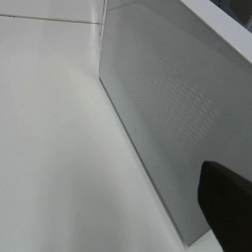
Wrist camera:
Do you know how far the fingertips are from the microwave at (181, 120) (meters)? Format: JSON
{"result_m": 0.204}
